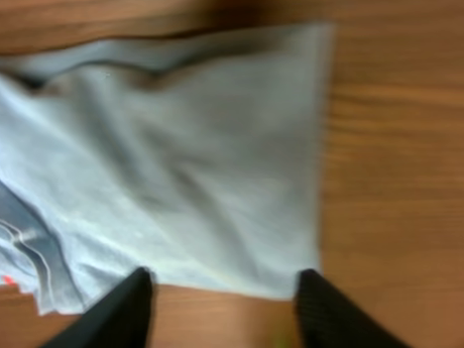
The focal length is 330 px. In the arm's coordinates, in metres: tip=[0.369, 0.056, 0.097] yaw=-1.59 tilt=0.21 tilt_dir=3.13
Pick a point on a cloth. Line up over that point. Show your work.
Cloth: pixel (113, 155)
Spot straight below the gripper: (224, 118)
Error right in the picture ≈ -0.065 m
Error up in the picture ≈ -0.025 m
Picture right, in the arm's axes = (cos(yaw), sin(yaw)) = (cos(-1.59), sin(-1.59)) = (-0.019, -1.000)
Picture up, in the arm's axes = (-sin(yaw), cos(yaw)) = (1.000, -0.019)
Move = error right × picture right + error up × picture up = -0.065 × (-0.019, -1.000) + (-0.025) × (1.000, -0.019) = (-0.024, 0.065) m
New position = tip + move = (0.369, 0.056) + (-0.024, 0.065) = (0.345, 0.121) m
Distance to move = √((-0.024)² + 0.065²) = 0.069 m
Lined up to begin with (within 0.02 m)? 0.069 ≥ 0.02, so no
